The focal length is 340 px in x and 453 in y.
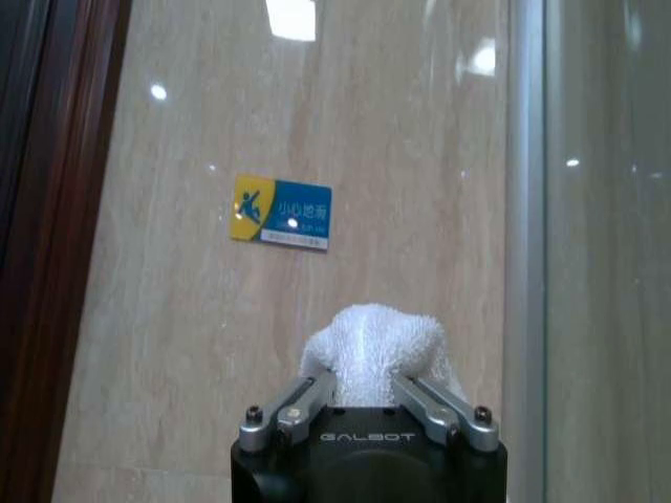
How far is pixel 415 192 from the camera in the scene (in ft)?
1.434

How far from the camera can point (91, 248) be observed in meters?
0.396

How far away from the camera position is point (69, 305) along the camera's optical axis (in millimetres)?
375

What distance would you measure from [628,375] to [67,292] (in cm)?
66.2

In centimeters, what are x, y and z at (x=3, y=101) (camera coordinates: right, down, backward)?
(-50.8, -17.8, -51.4)

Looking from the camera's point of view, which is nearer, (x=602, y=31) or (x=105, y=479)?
(x=105, y=479)

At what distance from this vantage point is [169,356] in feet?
1.289

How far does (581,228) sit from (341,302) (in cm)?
29.8

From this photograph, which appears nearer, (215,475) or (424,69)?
(215,475)

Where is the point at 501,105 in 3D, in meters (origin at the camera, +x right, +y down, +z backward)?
(0.221, -0.156, -0.462)

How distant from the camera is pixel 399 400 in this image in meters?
0.152

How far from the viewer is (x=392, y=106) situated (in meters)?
0.450

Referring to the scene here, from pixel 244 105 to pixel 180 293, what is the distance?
19.4 cm

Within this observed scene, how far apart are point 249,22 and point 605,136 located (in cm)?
47.5

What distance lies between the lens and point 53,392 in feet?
1.187

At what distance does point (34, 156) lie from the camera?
50.4cm

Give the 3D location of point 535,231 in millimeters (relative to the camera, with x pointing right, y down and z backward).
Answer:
(233, -24, -404)

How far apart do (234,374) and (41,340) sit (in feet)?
0.688

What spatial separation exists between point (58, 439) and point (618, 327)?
65.9 cm

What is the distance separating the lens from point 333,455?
0.386 feet
